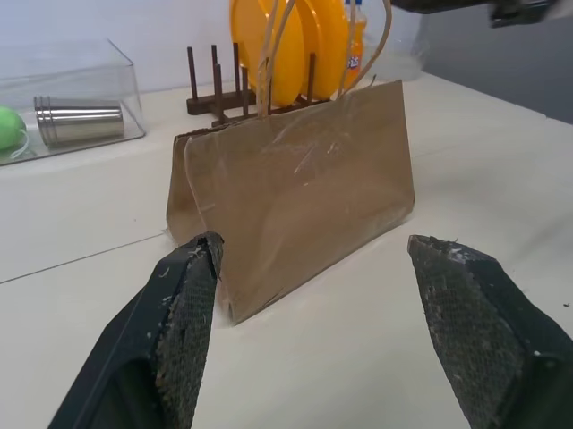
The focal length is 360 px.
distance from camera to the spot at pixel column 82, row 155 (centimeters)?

44.7 cm

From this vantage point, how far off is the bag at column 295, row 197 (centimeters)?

25.9 cm

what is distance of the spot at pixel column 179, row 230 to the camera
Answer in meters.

0.268 m

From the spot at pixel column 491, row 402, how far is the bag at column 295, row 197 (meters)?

0.202 m

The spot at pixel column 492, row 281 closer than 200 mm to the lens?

yep

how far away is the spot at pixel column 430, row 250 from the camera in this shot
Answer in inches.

3.6 in

